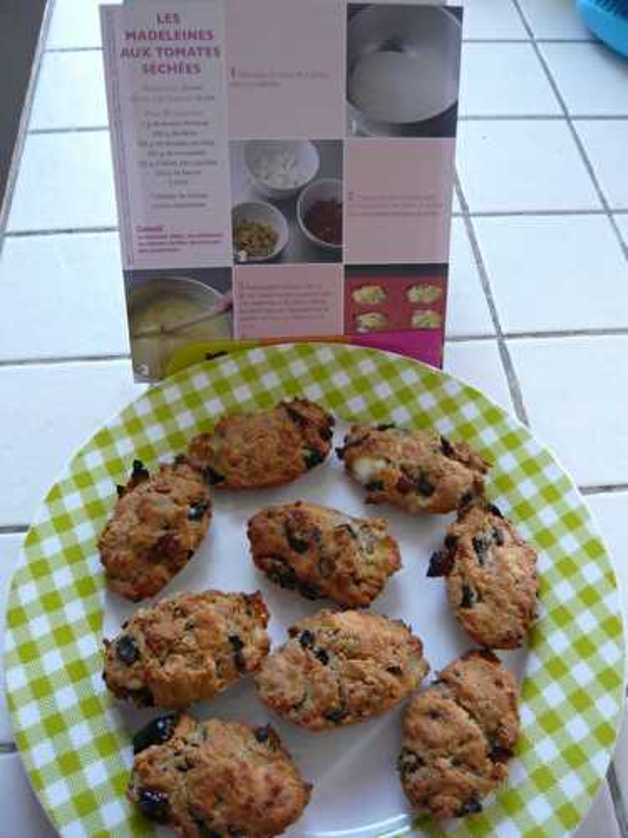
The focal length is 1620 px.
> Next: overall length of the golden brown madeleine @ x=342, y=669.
7.0 centimetres
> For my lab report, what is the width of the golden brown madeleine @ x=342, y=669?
4.8 centimetres
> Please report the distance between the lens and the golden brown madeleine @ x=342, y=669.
66.9 centimetres
